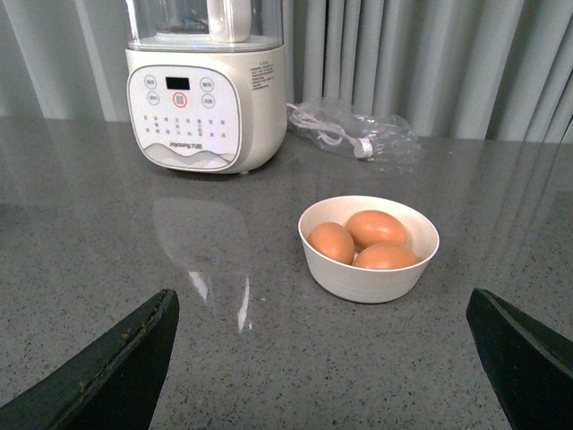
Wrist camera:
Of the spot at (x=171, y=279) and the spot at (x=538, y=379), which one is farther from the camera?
The spot at (x=171, y=279).
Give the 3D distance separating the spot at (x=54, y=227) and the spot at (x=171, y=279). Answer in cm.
~17.9cm.
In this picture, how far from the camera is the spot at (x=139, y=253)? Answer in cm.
~35.1cm.
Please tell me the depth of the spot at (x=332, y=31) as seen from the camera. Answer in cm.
~60.1cm.
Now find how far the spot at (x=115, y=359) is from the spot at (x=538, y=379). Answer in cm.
~8.9cm.
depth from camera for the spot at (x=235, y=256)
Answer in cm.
~34.7cm.
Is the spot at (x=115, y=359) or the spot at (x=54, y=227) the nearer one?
The spot at (x=115, y=359).
